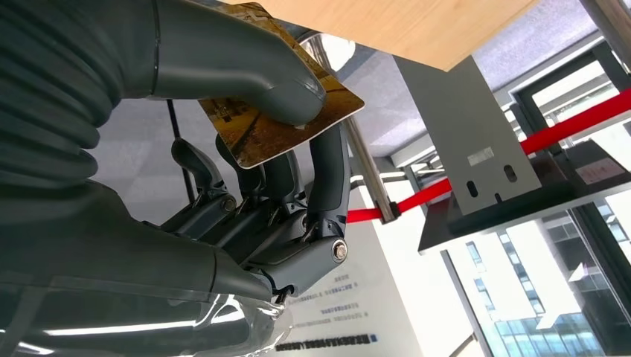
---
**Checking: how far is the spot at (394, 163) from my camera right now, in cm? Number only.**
370

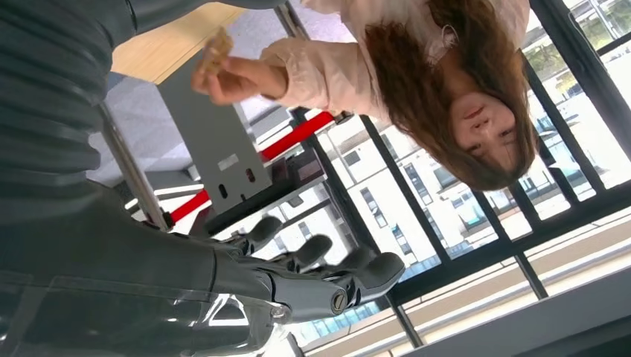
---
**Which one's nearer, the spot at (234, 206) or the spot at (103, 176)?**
spot at (234, 206)

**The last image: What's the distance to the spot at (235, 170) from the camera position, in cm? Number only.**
104

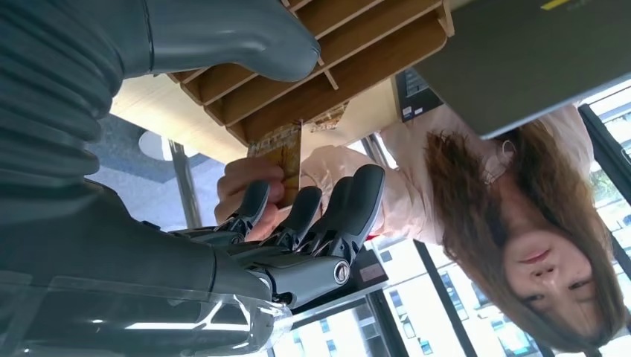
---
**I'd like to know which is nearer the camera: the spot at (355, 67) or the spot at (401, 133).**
spot at (355, 67)

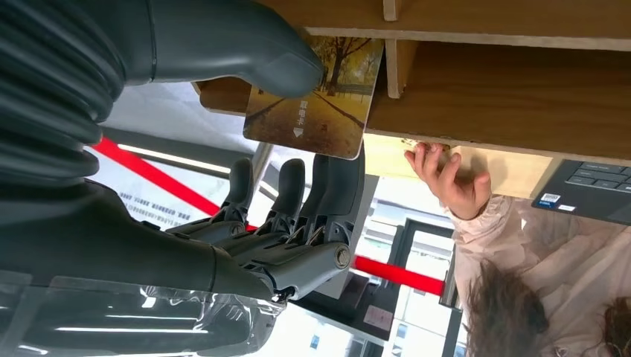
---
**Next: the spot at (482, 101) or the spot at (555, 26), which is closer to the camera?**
spot at (555, 26)

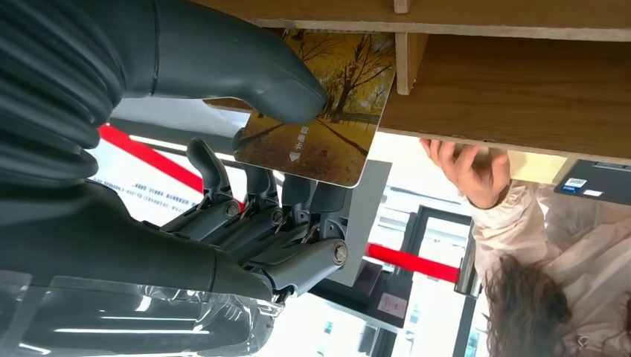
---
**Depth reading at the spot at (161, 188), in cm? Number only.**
361

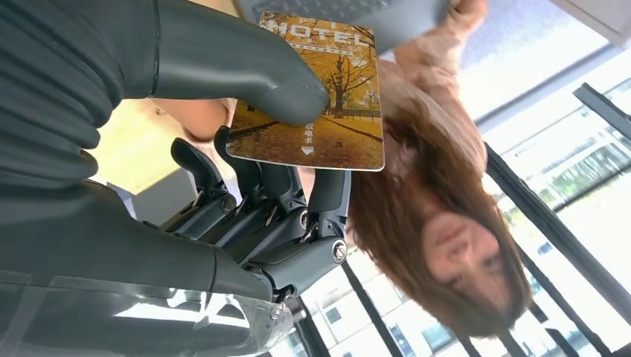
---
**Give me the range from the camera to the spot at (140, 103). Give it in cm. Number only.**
47

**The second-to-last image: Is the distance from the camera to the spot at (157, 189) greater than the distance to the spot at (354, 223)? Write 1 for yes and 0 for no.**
1

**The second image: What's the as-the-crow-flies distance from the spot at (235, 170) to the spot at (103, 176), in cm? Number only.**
219

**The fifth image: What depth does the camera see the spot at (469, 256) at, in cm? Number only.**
95

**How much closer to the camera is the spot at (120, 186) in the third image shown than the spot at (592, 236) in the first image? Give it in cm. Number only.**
92

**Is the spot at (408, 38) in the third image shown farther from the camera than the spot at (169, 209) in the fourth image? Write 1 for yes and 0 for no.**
0

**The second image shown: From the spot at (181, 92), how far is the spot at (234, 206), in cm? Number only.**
44

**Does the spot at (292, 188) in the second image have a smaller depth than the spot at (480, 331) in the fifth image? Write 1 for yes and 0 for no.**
1

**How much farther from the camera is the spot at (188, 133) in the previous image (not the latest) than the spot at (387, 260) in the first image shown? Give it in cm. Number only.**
83

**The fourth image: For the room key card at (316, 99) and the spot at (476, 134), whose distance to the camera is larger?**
room key card at (316, 99)

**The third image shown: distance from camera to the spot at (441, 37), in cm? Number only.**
26

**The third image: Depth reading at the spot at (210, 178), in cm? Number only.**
221

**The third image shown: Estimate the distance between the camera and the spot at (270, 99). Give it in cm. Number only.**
28

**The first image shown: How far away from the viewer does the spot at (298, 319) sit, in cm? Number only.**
391

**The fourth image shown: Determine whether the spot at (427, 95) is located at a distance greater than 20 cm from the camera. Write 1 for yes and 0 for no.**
0

